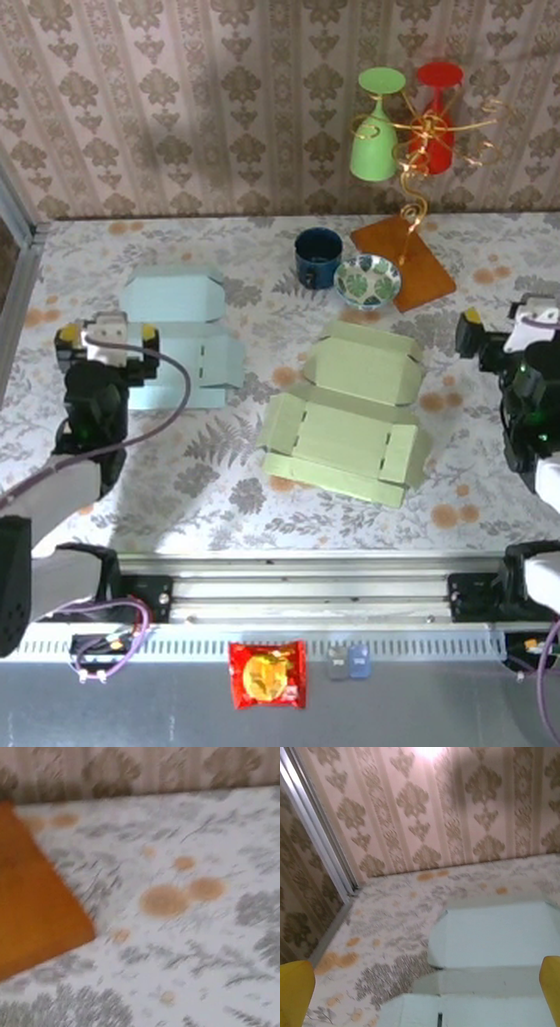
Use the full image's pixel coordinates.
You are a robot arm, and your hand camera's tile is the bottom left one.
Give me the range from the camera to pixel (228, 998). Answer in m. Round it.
0.34 meters
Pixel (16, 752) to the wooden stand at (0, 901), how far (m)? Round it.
0.20 meters
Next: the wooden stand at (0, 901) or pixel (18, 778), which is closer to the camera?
the wooden stand at (0, 901)
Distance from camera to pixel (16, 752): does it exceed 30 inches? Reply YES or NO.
NO
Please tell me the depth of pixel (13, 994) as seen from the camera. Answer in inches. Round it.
13 inches
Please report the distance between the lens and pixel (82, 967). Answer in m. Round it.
0.36 meters
